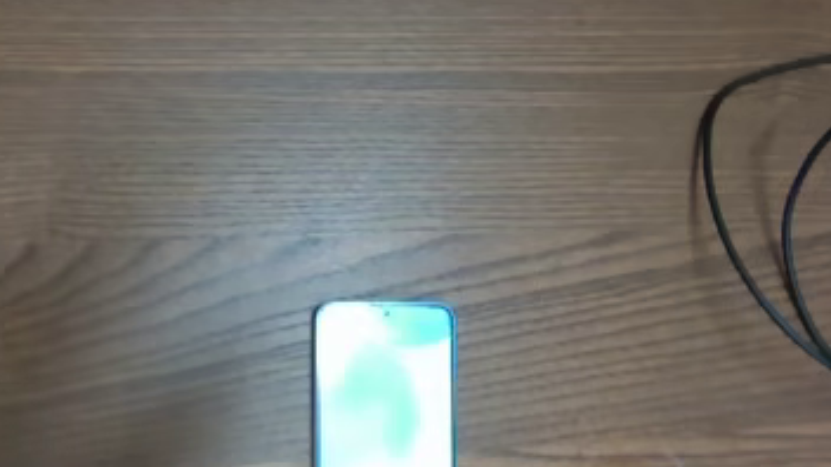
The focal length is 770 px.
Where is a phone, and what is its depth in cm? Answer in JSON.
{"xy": [383, 340], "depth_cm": 40.8}
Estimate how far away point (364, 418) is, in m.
0.404
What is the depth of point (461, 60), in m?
0.438
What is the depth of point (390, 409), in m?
0.406
